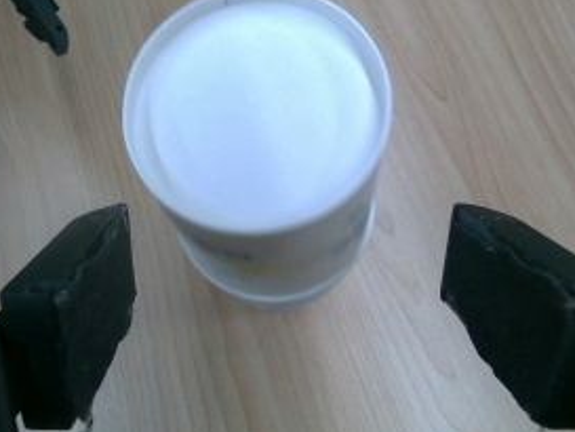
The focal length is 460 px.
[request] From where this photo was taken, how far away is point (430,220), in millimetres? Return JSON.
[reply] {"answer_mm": 273}
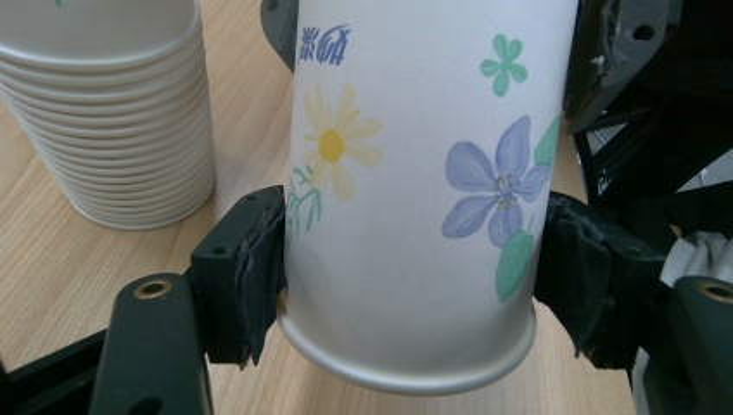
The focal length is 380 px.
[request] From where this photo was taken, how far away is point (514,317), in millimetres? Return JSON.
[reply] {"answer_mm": 82}
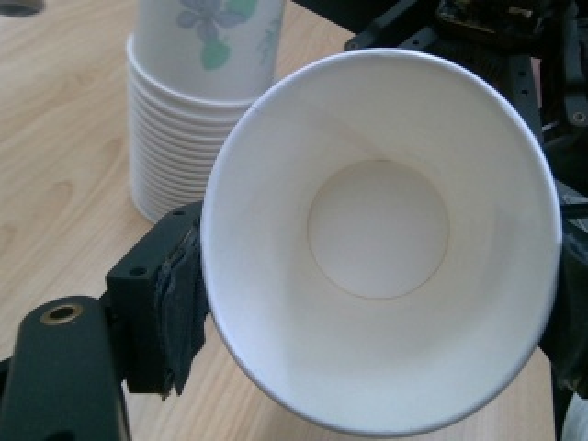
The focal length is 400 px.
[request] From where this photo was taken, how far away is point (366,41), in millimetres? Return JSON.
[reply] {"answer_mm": 206}
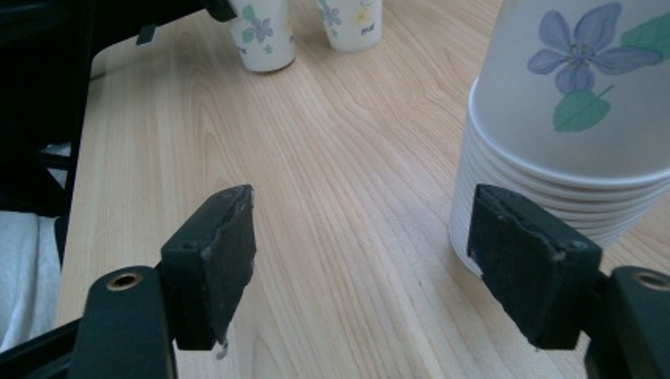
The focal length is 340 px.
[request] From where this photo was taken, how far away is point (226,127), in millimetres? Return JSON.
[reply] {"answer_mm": 302}
